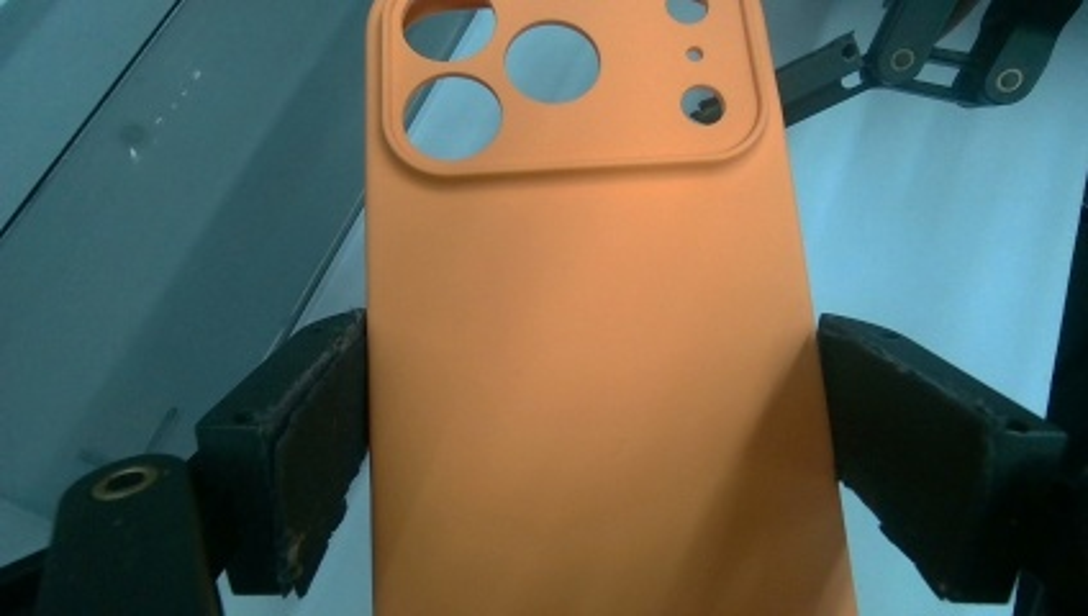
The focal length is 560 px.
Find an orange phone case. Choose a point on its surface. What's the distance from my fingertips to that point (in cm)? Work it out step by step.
Where the fingertips would meet: at (591, 345), depth ≈ 11.4 cm
Orange phone case: at (601, 470), depth ≈ 8.5 cm
Forward = object depth - fingertip depth = 8.5 - 11.4 = -2.9 cm
Right of the fingertips ≈ -0.1 cm
Down from the fingertips ≈ 1.7 cm
Total distance = sqrt(forward^2 + right^2 + down^2) = sqrt((-2.9)^2 + (-0.1)^2 + 1.7^2) = 3.4 cm
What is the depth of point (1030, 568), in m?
0.063
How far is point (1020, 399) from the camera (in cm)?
18.2
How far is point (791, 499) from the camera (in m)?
0.085
